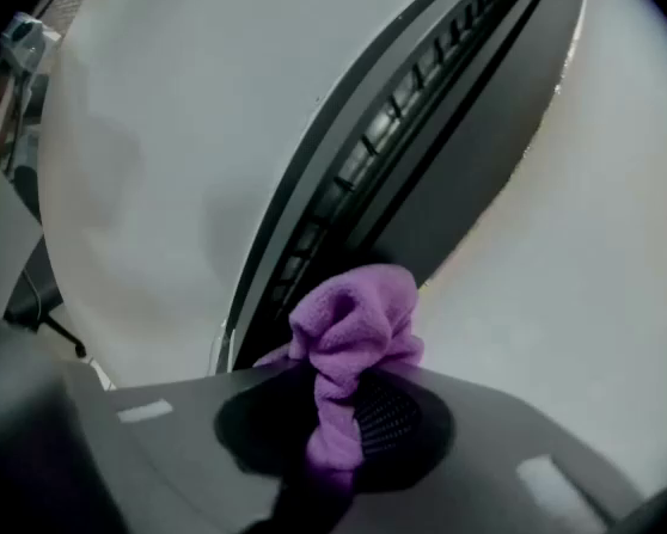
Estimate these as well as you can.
Give me the direct distance from the spot at 291,146 to the purple cloth at 349,332. Report lengths in inches. Round it. Leave out the unit. 5
Which is farther away in this picture, the spot at 291,146 or the spot at 305,338? spot at 291,146
is the spot at 344,355 behind the spot at 225,111 depth-wise
Answer yes or no. no
From the camera, how far is the spot at 338,384 in inches? Round it. Leave out the unit. 3
